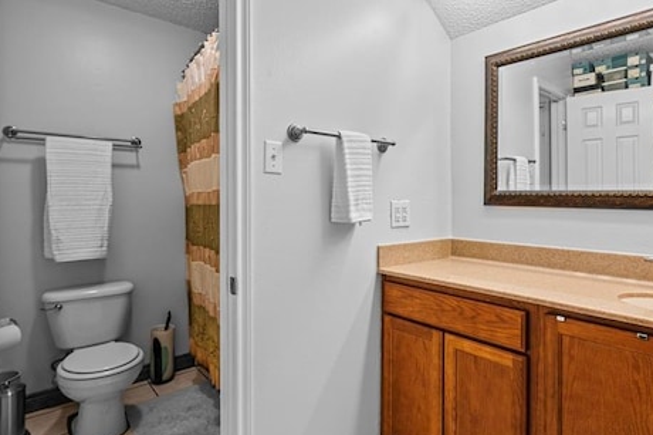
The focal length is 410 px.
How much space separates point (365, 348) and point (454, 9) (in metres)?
1.64

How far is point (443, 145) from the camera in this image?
6.84ft

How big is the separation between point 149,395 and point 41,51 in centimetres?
203

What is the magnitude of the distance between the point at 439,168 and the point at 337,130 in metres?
0.70

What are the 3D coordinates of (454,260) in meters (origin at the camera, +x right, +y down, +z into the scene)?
(0.64, 0.21, 2.00)

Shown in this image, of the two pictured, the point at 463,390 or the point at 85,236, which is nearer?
the point at 463,390

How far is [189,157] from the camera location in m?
2.52

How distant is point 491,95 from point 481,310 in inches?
42.1

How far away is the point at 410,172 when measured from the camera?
192 centimetres

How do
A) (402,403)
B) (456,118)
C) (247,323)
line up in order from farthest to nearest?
(456,118), (402,403), (247,323)

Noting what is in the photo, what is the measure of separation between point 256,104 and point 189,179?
125 cm

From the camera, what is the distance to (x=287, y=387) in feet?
5.03

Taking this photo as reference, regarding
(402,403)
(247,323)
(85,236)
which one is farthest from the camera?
(85,236)

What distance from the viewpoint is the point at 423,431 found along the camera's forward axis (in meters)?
1.65

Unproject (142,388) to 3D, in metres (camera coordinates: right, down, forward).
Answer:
(-1.09, 1.02, 2.64)

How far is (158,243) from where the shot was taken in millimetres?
2866

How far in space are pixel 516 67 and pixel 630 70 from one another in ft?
1.59

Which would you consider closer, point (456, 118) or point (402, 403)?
point (402, 403)

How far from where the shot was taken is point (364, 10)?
1.71m

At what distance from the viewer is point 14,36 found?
2.36 m

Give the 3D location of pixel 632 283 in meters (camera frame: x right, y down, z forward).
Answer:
(1.14, 0.25, 1.45)

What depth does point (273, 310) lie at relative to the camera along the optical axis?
1485 mm

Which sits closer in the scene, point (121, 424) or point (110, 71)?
point (121, 424)
